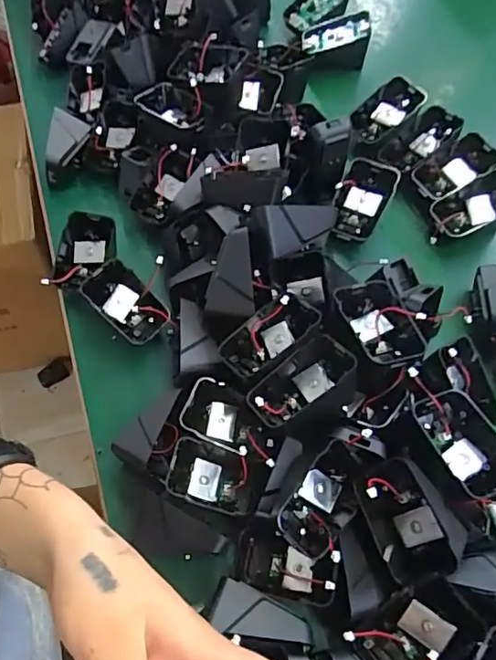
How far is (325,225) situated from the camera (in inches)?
16.92

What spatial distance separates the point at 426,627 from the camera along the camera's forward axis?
0.998 feet

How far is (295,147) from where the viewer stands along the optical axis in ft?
1.657

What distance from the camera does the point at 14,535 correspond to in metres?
0.251

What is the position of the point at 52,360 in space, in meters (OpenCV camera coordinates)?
(-0.456, 0.076, 1.193)

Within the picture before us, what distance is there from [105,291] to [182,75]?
9.21 inches

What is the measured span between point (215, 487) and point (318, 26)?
20.81 inches

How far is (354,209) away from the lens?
510mm

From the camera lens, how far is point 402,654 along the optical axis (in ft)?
0.998

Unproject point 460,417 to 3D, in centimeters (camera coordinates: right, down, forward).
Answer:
(13.5, 6.0, 35.2)

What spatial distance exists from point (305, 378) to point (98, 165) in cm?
31.8

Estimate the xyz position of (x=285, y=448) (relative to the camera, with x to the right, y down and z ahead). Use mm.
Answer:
(24, 83, 355)

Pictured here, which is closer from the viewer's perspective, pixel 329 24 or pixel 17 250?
pixel 329 24

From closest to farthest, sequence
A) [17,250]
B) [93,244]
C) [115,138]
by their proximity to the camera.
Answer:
[93,244], [115,138], [17,250]

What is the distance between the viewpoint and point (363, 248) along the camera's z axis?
0.487 m

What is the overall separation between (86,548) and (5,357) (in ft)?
3.423

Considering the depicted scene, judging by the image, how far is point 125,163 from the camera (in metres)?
0.516

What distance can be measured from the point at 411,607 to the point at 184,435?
17.9cm

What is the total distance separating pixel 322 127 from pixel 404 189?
0.102 metres

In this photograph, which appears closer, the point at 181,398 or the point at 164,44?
the point at 181,398

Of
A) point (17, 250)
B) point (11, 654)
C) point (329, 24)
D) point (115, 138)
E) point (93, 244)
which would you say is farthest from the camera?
point (17, 250)

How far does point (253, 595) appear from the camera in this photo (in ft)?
1.027
